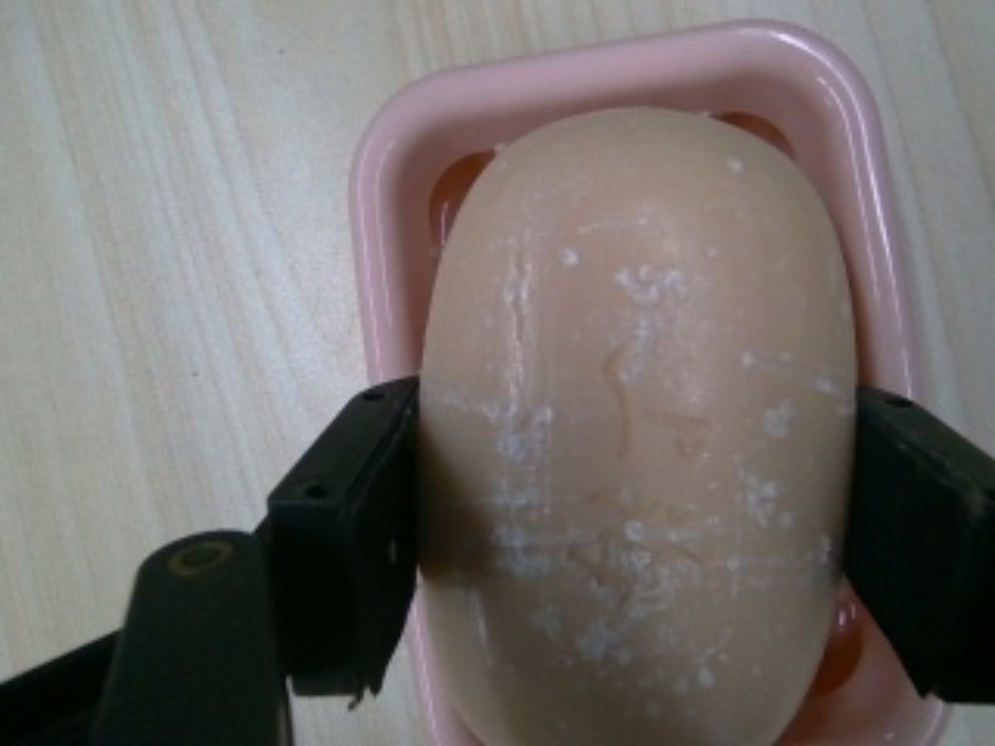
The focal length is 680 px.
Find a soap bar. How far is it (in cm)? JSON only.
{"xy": [638, 359], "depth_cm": 7.3}
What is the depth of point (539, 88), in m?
0.108
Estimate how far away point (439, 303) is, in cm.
8.2
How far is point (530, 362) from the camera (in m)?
0.074
